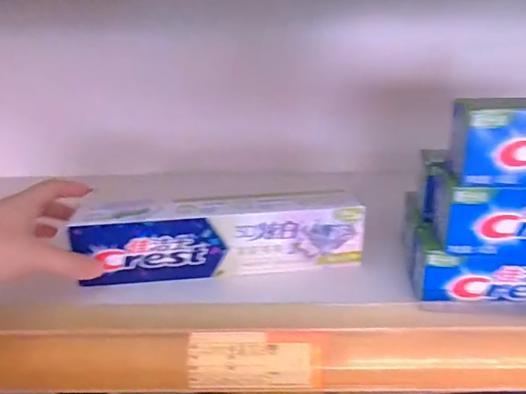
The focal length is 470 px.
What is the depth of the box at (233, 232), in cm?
38.1
